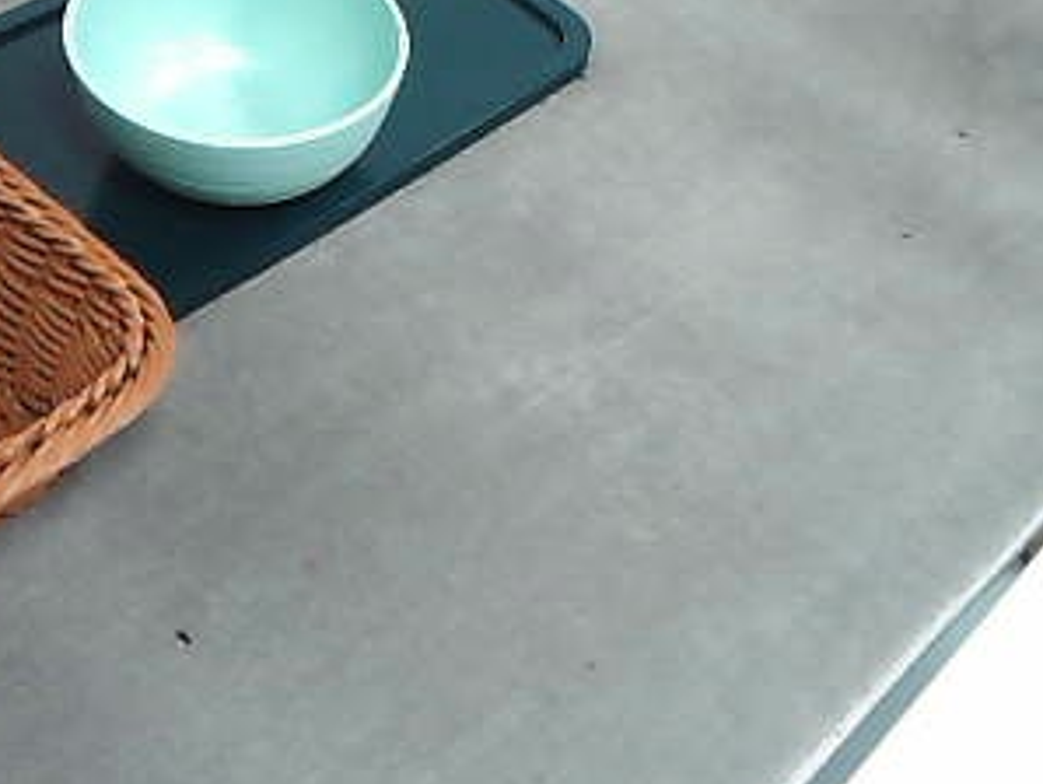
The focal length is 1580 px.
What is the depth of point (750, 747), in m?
0.472
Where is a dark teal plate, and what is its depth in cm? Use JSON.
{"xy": [498, 40], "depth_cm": 67.1}
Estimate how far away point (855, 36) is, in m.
0.712
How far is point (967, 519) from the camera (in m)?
0.540
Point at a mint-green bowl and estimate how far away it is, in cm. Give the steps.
Location: (236, 54)
Opposite edges: (71, 68), (404, 68)
Span in the image = 404 - 71 = 333 px
True span ≈ 12.0 cm
Distance = focal length · true span / span in the image = 1580 · 12.0 / 333 = 56.9 cm
